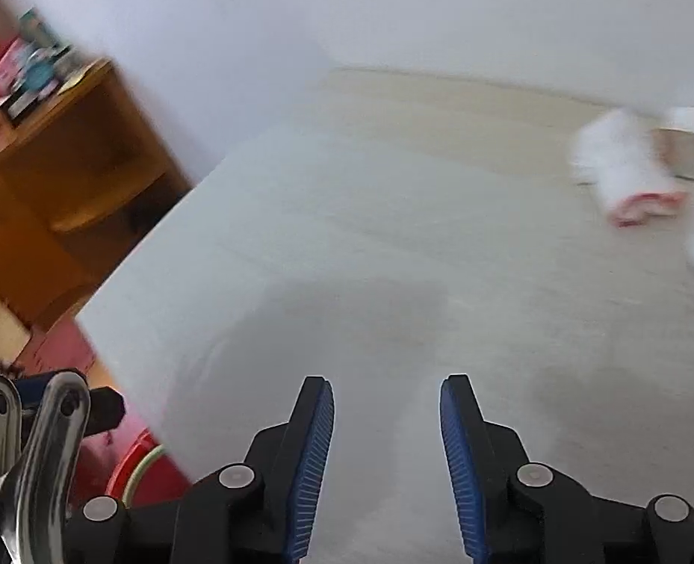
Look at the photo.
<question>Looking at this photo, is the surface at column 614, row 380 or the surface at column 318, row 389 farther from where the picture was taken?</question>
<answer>The surface at column 614, row 380, it's more distant.</answer>
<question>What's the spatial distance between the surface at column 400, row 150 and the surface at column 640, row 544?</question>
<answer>My estimate is 34.5 centimetres.</answer>
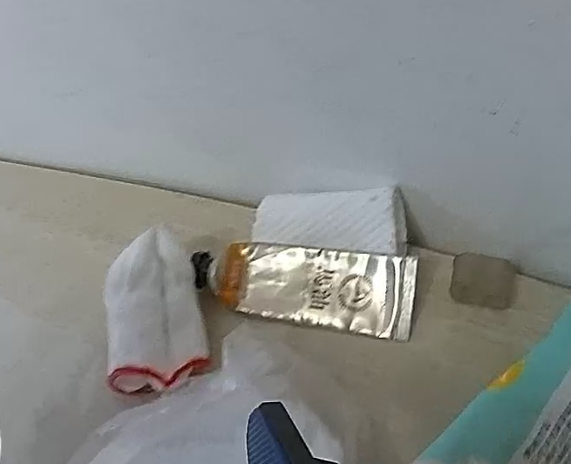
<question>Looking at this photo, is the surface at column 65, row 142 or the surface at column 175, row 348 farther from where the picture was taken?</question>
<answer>The surface at column 65, row 142, it's more distant.</answer>
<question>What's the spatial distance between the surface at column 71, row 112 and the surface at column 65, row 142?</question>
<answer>My estimate is 4.2 centimetres.</answer>
